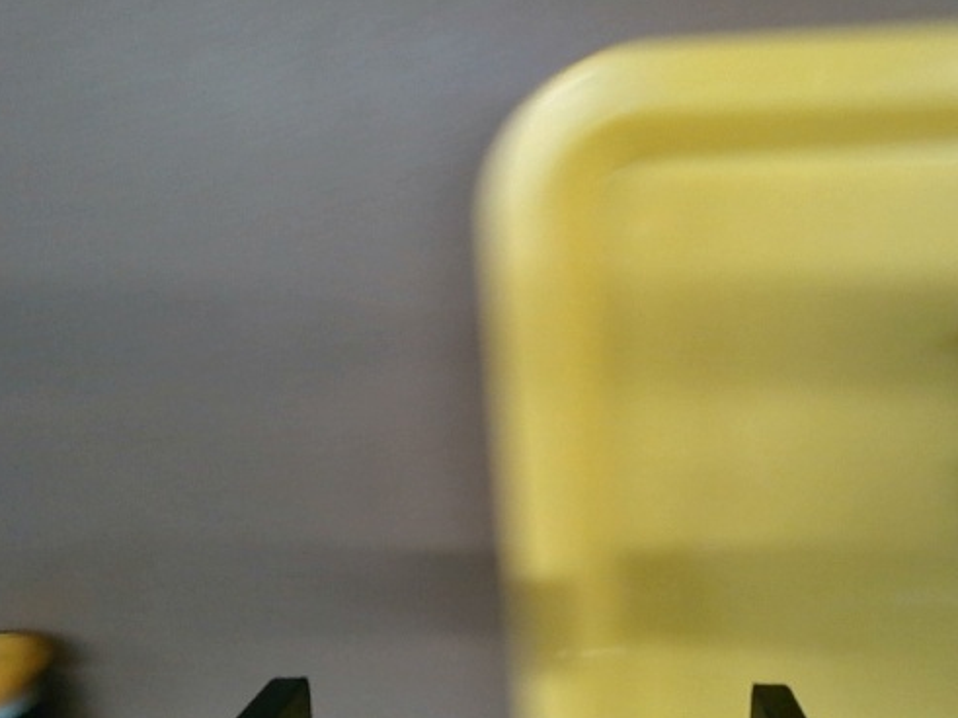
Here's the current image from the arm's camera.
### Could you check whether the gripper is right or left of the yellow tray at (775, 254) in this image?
left

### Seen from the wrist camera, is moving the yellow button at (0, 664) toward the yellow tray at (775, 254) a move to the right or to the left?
right

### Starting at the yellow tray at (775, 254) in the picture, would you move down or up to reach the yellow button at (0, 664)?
down

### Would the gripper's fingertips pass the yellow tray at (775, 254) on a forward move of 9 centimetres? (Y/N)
Y

